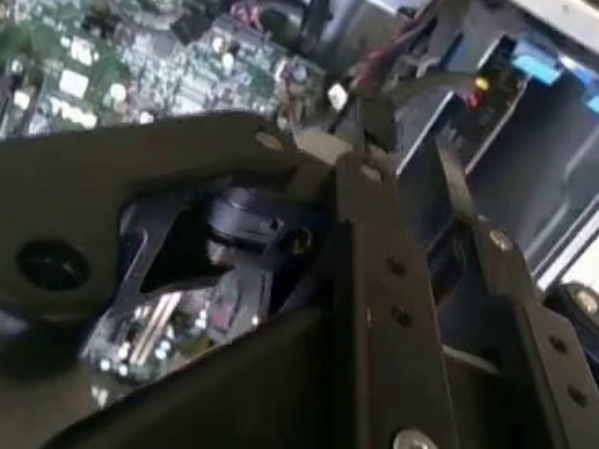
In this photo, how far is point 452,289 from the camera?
0.114 m

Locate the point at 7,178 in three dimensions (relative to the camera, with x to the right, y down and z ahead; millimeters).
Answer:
(-33, -5, 78)

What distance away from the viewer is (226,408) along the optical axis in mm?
70

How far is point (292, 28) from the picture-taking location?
1.160 feet

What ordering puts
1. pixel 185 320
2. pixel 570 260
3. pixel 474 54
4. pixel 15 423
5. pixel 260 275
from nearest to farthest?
pixel 15 423, pixel 260 275, pixel 474 54, pixel 570 260, pixel 185 320

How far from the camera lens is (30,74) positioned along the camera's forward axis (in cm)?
36.6

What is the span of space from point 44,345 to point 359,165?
6.6cm

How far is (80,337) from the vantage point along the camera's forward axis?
0.070m

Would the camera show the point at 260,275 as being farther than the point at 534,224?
No

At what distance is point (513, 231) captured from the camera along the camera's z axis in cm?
28.3

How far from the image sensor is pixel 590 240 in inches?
9.28

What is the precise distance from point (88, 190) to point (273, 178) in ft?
0.114

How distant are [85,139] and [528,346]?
0.066m

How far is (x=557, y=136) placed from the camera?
280 mm

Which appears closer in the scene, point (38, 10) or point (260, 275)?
point (260, 275)

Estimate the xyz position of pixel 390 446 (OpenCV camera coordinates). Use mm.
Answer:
(9, 22, 65)

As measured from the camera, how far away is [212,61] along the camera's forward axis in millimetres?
358

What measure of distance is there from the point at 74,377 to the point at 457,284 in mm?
66

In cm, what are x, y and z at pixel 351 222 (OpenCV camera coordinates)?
(0.8, 0.0, 9.6)

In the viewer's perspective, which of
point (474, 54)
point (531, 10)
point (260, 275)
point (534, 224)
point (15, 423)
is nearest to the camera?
point (15, 423)

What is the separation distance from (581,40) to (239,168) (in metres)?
0.142

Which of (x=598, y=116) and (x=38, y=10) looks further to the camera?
(x=38, y=10)

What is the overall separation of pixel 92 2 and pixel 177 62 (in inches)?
2.05
